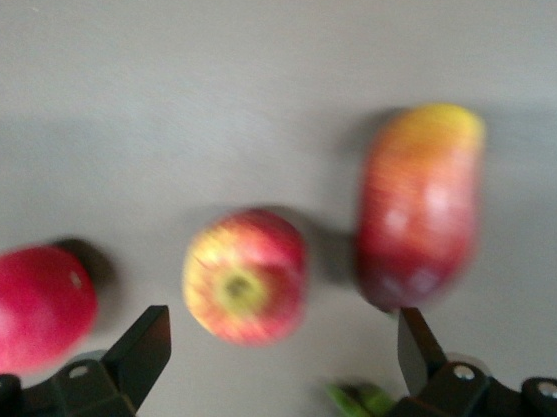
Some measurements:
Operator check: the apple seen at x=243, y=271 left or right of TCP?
Left
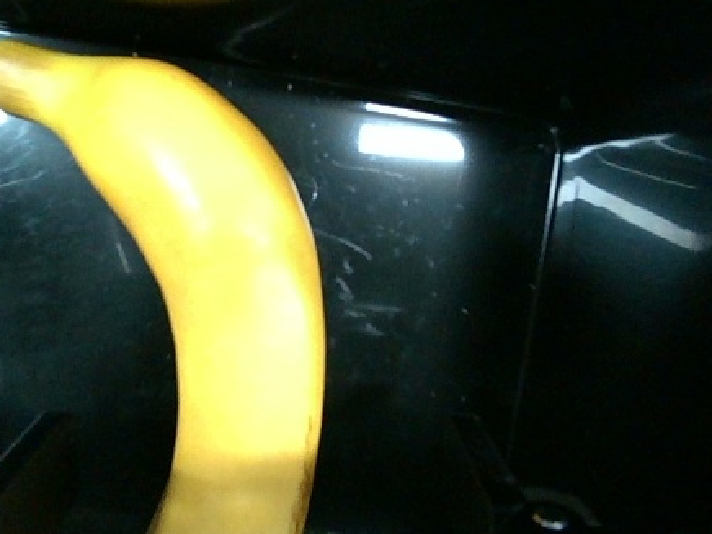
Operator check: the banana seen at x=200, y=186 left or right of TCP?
Left
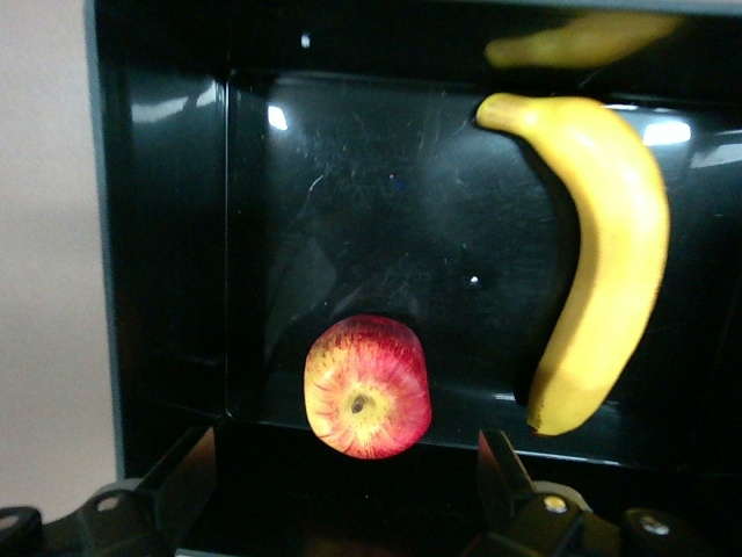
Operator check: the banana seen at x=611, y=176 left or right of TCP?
Right
